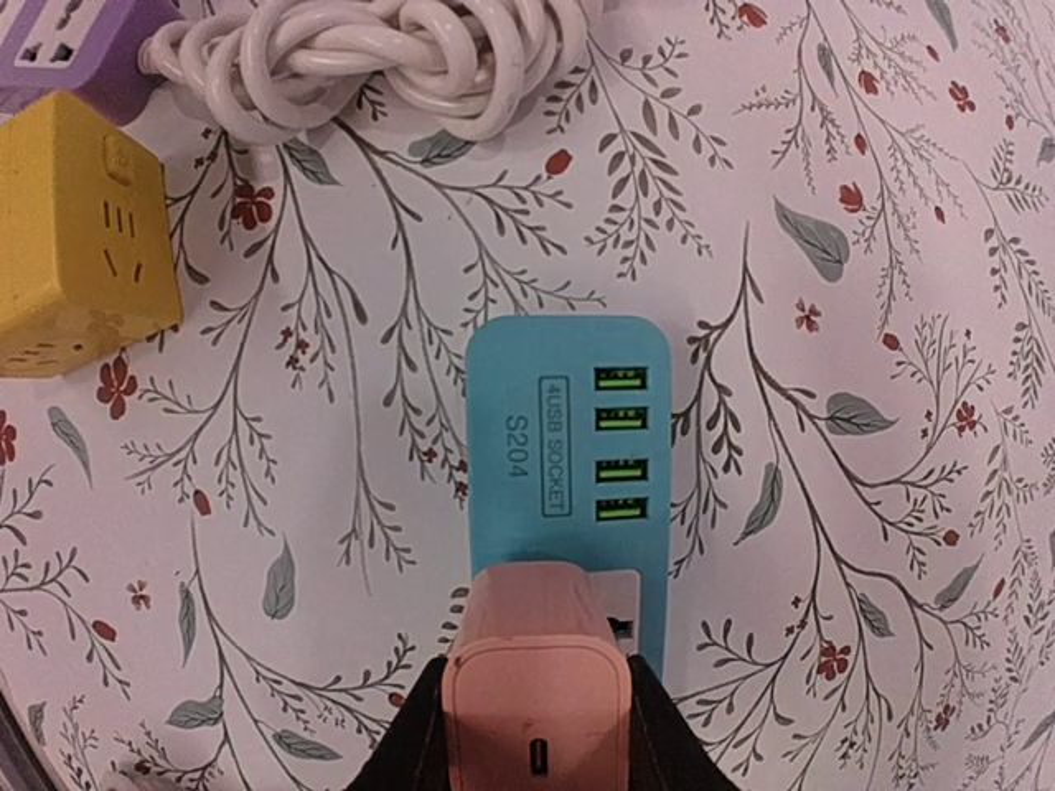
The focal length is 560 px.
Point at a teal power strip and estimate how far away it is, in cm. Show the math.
Pixel: (569, 391)
Edges: (470, 495), (670, 495)
Apparent size = 670 - 470 = 200 px
Real size ≈ 4.5 cm
Depth = focal length * real size / apparent size = 560 * 4.5 / 200 = 12.6 cm
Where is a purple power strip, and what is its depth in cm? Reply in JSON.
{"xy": [101, 33], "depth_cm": 11.6}
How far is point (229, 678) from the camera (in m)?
0.152
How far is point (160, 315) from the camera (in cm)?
13.7
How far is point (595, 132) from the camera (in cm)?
16.1
